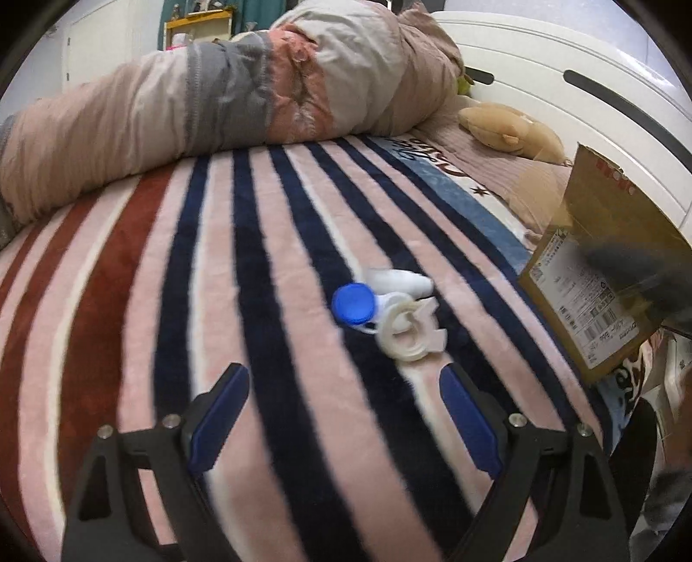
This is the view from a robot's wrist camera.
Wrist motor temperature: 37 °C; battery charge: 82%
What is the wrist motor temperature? The wrist motor temperature is 37 °C.
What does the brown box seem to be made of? It seems to be made of cardboard.
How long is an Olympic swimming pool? An Olympic swimming pool is 50 metres long.
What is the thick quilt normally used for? Keeping warm in bed
what's the real distance the small white bottle at (x=400, y=279) to the blue round lid at (x=352, y=303)
Give it in mm. 49 mm
Checking: how far is the blue round lid at (x=352, y=303) from my camera right now (mm)? 190 mm
Which of the rolled quilt at (x=216, y=103) and the small white bottle at (x=400, y=279) is at the greater distance from the camera? the rolled quilt
Based on this photo, what's the distance between the tan plush toy at (x=510, y=127) and the rolled quilt at (x=216, y=103) (mm)? 536 mm
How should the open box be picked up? Grip gently, without crushing its sides
